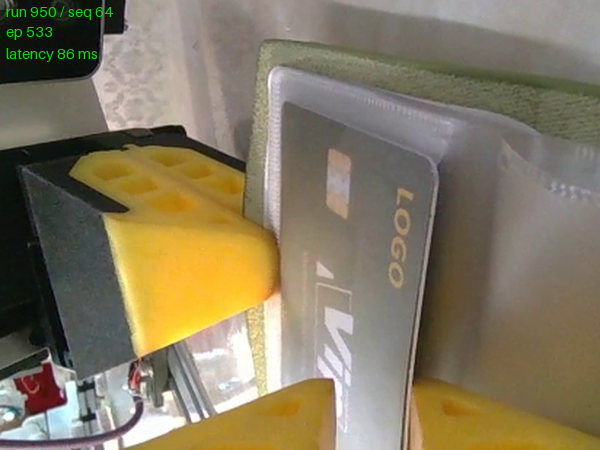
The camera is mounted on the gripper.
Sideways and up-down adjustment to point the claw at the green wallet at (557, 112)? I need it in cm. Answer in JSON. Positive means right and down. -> {"right_cm": 2.5, "down_cm": -4.8}
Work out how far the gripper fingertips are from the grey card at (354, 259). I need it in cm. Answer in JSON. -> {"result_cm": 2.8}
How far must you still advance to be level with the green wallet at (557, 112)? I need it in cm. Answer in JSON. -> {"result_cm": 0.6}
